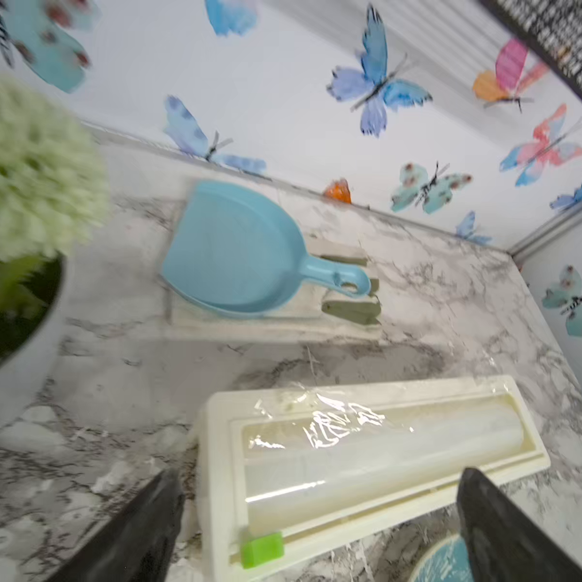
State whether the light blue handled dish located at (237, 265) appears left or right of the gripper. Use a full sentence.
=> For alignment with the light blue handled dish located at (237, 265), the direction of travel is left.
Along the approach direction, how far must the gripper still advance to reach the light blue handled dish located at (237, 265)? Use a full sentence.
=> The fingertips would draw level with the light blue handled dish located at (237, 265) after a forward move of 25.3 centimetres.
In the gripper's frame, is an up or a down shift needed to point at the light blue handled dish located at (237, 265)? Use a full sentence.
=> In the gripper frame, the vertical direction toward the light blue handled dish located at (237, 265) is down.
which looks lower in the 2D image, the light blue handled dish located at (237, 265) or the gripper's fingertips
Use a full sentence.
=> The gripper's fingertips are lower in the 2D image.
